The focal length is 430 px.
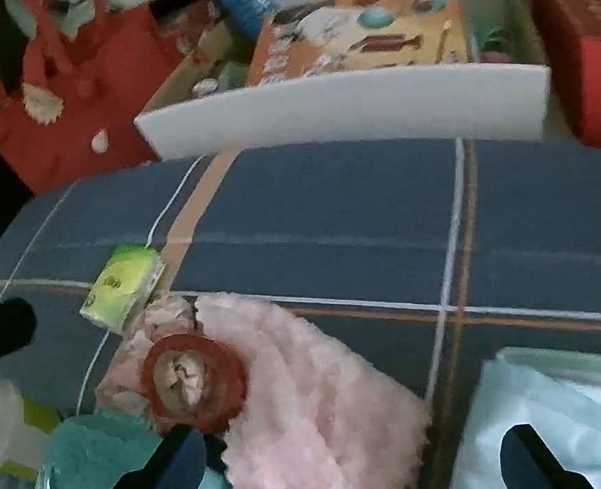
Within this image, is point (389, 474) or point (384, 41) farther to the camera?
point (384, 41)

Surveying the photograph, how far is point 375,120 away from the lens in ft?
1.160

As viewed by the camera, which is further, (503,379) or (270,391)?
(270,391)

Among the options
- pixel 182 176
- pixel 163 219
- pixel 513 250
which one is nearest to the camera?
pixel 513 250

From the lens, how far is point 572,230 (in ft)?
0.728

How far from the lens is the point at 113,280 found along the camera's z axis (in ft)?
0.960

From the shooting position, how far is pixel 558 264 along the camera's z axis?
21.1 centimetres

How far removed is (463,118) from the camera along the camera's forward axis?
328 mm

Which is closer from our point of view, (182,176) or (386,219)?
(386,219)

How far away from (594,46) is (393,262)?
0.280 m

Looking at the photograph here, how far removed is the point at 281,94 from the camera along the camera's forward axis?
0.365m

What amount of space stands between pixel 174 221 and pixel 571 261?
294 millimetres

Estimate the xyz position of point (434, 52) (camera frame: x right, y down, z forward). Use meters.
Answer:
(0.118, -0.184, 0.357)

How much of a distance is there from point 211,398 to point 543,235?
21.2 centimetres

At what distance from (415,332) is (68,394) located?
0.253 m

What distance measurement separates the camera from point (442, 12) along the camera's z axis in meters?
0.375

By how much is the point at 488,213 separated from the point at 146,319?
0.736 feet

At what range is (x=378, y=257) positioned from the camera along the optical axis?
25.5cm

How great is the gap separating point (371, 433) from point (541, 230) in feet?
0.524

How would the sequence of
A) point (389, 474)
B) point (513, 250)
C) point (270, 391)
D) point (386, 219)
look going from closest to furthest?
point (389, 474), point (270, 391), point (513, 250), point (386, 219)

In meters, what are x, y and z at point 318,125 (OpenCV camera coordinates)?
(0.014, -0.107, 0.373)

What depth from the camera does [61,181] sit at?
551mm

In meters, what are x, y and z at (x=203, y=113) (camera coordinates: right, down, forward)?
(-0.098, -0.132, 0.404)
